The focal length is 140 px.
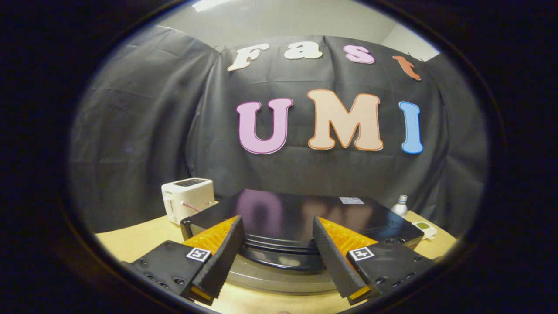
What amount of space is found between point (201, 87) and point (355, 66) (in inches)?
37.10

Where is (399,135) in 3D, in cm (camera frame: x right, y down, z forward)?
(52.8, -14.1, 47.6)

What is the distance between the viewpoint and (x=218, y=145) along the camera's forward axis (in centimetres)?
70.6

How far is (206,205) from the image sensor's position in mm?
468

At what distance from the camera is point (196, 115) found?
2.370 feet

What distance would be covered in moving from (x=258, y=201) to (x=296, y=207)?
0.235ft

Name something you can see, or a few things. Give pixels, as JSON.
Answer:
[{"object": "worktop", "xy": [130, 244]}]

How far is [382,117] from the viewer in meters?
0.49

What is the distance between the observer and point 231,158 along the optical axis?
0.69 metres

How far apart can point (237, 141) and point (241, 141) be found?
0.075 ft

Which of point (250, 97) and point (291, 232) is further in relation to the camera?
point (250, 97)

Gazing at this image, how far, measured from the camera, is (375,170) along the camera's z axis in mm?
520

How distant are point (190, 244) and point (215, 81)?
3.279 ft

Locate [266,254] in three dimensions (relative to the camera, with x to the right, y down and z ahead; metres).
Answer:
(-0.016, 0.107, 0.116)

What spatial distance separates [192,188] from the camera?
39.4 centimetres

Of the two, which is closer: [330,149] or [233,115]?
[330,149]

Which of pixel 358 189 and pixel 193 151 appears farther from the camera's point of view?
pixel 193 151

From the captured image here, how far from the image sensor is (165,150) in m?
0.59
